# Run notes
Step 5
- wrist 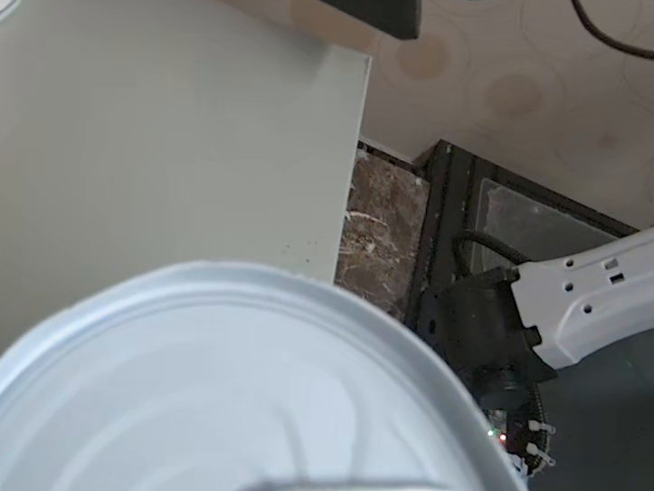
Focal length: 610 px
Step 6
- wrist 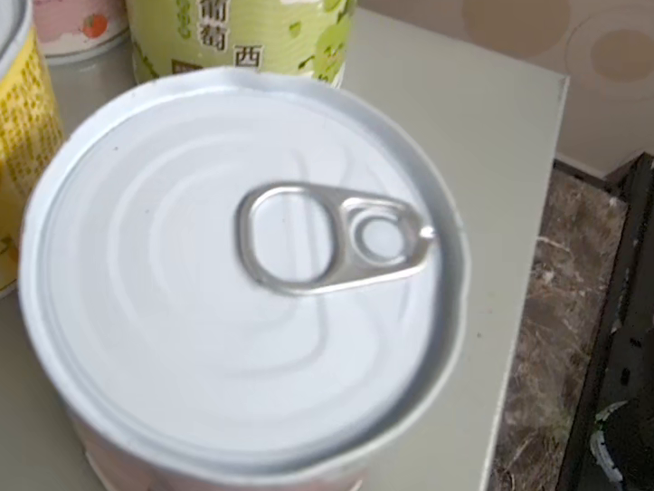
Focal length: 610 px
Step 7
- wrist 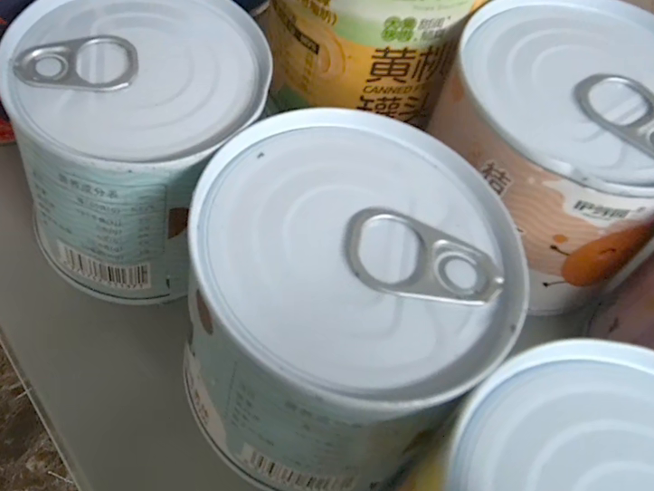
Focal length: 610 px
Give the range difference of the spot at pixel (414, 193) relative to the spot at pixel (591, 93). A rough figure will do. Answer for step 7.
-3 cm.
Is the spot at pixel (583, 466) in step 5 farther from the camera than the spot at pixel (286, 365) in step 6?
Yes.
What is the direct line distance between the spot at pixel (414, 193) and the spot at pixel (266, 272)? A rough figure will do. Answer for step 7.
4 cm.
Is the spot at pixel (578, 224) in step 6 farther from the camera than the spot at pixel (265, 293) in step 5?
Yes.
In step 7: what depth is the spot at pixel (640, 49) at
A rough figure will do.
20 cm.
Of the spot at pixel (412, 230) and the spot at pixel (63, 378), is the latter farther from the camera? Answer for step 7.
Yes.
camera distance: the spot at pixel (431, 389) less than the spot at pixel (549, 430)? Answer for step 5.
Yes.
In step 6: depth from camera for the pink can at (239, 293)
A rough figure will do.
10 cm.
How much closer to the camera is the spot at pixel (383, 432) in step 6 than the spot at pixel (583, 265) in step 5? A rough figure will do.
37 cm.
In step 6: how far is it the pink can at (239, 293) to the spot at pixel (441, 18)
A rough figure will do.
67 cm.
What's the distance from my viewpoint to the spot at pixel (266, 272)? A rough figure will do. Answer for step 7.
13 cm.
